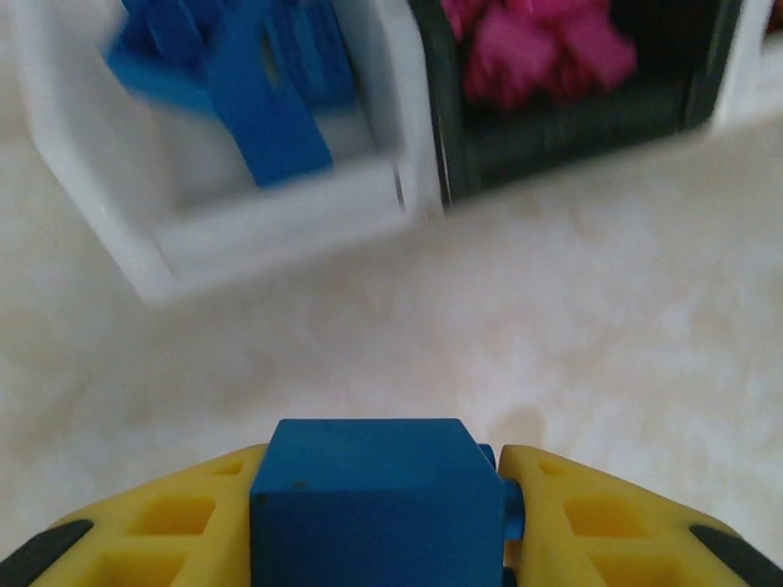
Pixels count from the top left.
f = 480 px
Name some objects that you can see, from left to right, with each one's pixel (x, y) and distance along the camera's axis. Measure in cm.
- white plastic bin: [170, 195], 21.6 cm
- pink toy brick: [509, 58], 20.1 cm
- pink toy brick: [553, 83], 21.5 cm
- pink toy brick: [578, 81], 20.8 cm
- pink toy brick: [590, 38], 20.4 cm
- black plastic bin: [683, 47], 19.0 cm
- white plastic bin: [753, 83], 19.2 cm

